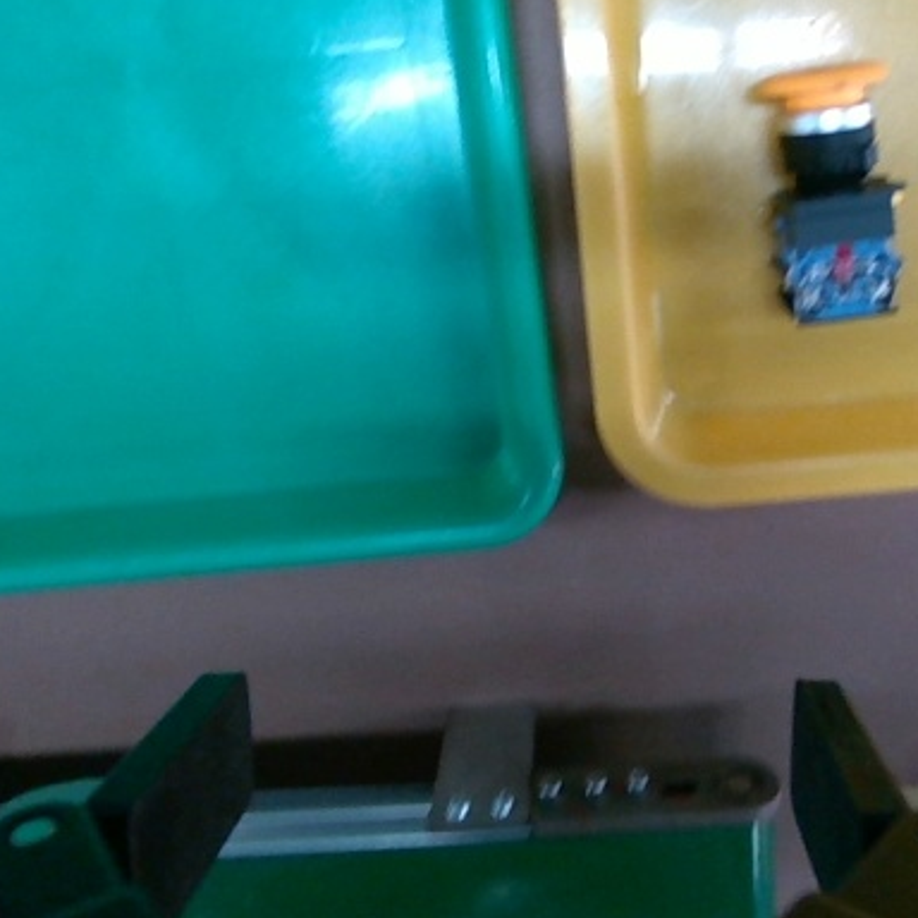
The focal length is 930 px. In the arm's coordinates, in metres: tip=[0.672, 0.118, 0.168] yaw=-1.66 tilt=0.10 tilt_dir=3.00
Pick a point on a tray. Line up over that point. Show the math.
Tray: pixel (185, 304)
Going straight down, the gripper lands at: (557, 446)
Offset right in the image: about -0.130 m
Offset up in the image: about 0.048 m
Image right, in the arm's axes = (cos(yaw), sin(yaw)) = (cos(-1.66), sin(-1.66)) = (-0.089, -0.996)
Image up, in the arm's axes = (-sin(yaw), cos(yaw)) = (0.996, -0.089)
Move = offset right * image right + offset up * image up = -0.130 * (-0.089, -0.996) + 0.048 * (0.996, -0.089) = (0.059, 0.125) m
New position = tip + move = (0.672, 0.118) + (0.059, 0.125) = (0.731, 0.243) m
Distance to move = sqrt(0.059^2 + 0.125^2) = 0.138 m
Lined up before the move (within 0.02 m)? 0.138 >= 0.02, so no
